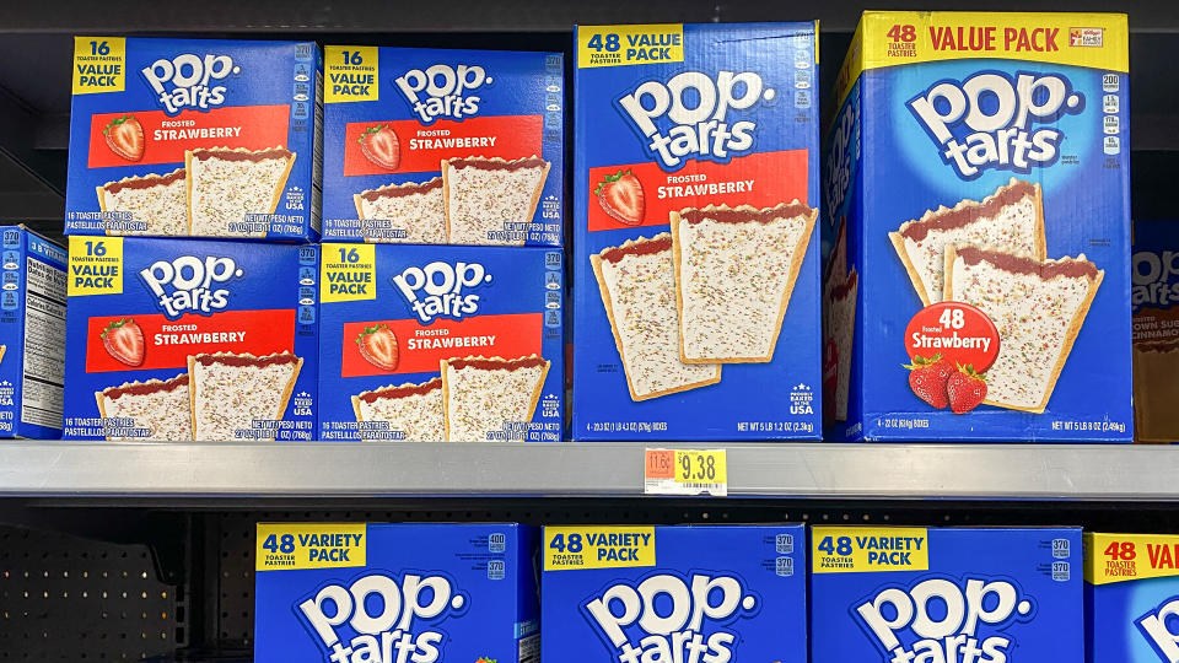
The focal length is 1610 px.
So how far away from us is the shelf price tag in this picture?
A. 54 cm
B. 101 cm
B

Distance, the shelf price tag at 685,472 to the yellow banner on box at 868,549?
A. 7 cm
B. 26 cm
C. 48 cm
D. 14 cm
D

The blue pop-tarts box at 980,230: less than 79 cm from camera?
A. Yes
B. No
B

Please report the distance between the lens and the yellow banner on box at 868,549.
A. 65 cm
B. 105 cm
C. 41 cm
B

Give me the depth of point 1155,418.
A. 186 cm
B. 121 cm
B

